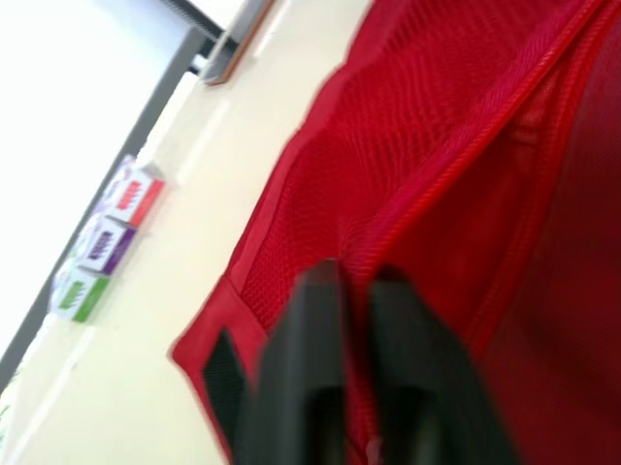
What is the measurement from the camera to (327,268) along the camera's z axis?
7.7cm

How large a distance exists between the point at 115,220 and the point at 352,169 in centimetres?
38.9

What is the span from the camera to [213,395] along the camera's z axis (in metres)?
0.157

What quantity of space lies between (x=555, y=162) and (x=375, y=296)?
8.9 centimetres

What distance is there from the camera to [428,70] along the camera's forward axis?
137mm

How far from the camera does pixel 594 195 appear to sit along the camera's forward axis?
114 mm

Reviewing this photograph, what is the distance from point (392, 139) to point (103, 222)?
0.407 metres

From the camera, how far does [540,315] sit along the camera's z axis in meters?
0.114

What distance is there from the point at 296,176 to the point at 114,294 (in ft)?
1.115

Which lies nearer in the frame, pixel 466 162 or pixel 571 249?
pixel 466 162

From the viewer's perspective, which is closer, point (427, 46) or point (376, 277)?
point (376, 277)

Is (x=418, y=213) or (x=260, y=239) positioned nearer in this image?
(x=418, y=213)

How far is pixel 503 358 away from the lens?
0.113m

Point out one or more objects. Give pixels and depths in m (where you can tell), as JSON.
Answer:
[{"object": "first-aid pouch", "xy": [465, 145], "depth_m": 0.089}, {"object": "pale bench", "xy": [212, 195]}]

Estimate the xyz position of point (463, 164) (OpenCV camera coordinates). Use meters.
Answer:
(0.033, -0.016, 0.085)

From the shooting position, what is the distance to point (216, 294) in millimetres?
178

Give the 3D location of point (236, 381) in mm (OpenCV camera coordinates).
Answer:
(-31, 57, 150)

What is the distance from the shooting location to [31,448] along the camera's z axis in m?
0.364
